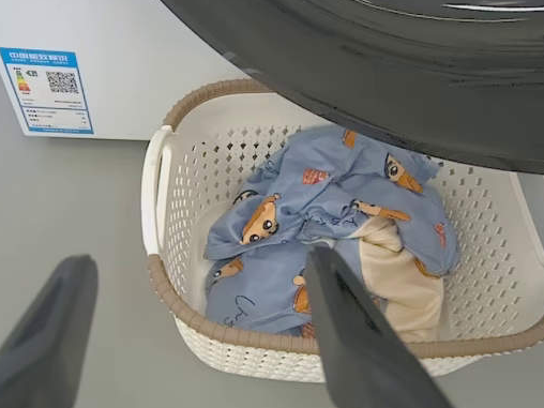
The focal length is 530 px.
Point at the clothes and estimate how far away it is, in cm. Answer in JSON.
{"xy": [323, 217], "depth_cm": 38.6}
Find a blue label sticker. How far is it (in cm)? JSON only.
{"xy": [46, 91], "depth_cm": 45.9}
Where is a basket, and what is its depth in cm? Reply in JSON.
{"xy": [260, 358], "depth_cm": 32.4}
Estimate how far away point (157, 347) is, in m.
0.417
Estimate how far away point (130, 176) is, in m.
0.509
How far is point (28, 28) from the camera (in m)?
0.402
